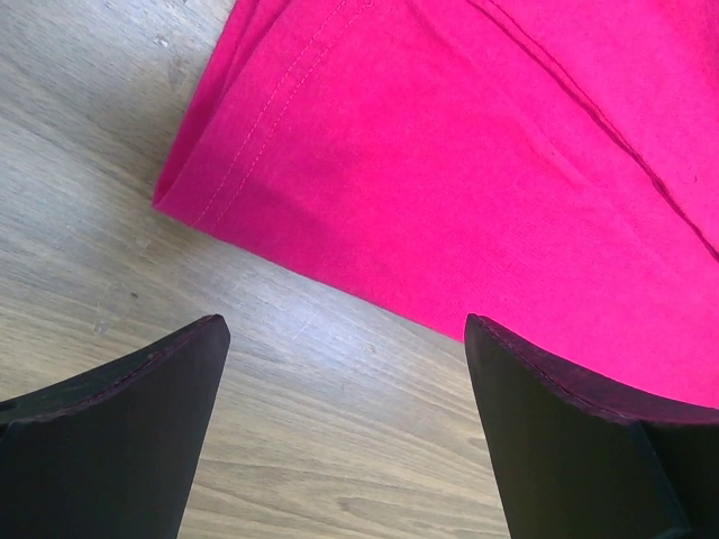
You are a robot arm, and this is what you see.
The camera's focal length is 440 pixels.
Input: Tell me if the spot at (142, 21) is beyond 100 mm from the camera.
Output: Yes.
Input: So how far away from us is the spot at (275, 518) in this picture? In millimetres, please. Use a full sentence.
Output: The camera sees the spot at (275, 518) at a depth of 249 mm.
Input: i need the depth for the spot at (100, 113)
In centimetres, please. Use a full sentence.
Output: The spot at (100, 113) appears at a camera distance of 14.8 cm.
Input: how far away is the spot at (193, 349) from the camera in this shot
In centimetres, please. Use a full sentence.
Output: The distance from the camera to the spot at (193, 349) is 12.2 cm.
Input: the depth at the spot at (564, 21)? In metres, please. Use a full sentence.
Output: Along the camera's viewing axis, the spot at (564, 21) is 0.197 m out.
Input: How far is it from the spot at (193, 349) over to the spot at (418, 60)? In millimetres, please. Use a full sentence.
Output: The 3D distance between the spot at (193, 349) and the spot at (418, 60) comes to 143 mm.
